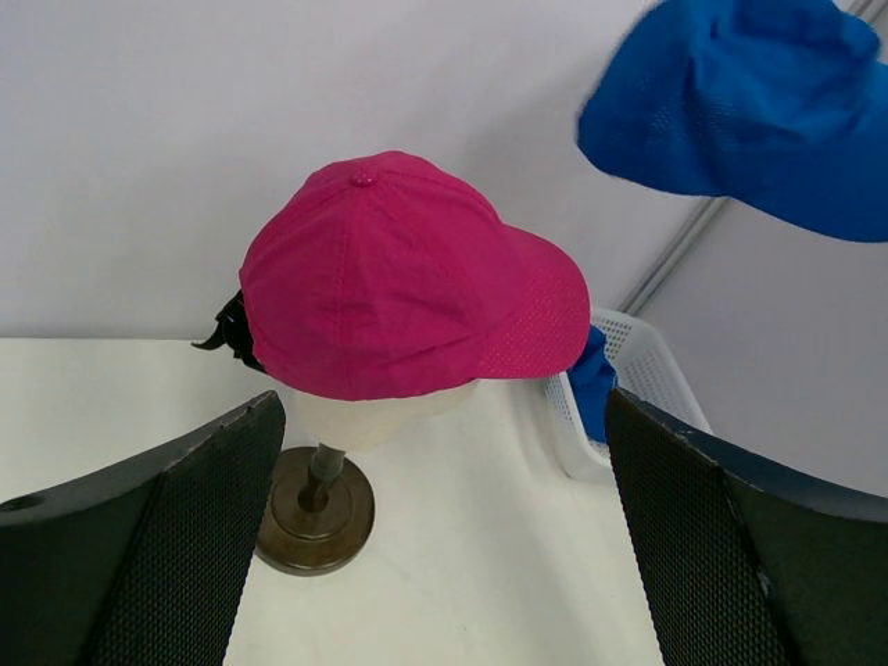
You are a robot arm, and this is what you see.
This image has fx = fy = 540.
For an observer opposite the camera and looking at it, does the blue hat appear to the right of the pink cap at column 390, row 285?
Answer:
no
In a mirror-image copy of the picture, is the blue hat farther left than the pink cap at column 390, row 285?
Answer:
yes
